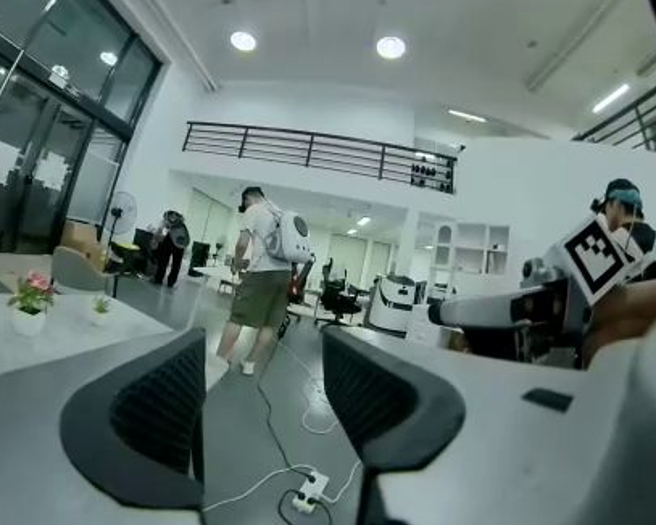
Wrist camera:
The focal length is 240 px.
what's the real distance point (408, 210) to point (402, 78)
3.01 metres
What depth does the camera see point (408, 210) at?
4.72 metres
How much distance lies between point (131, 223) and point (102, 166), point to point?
1.24 metres
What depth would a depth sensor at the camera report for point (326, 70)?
4.51 metres
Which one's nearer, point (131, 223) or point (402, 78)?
point (131, 223)
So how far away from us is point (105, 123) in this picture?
2.64 metres
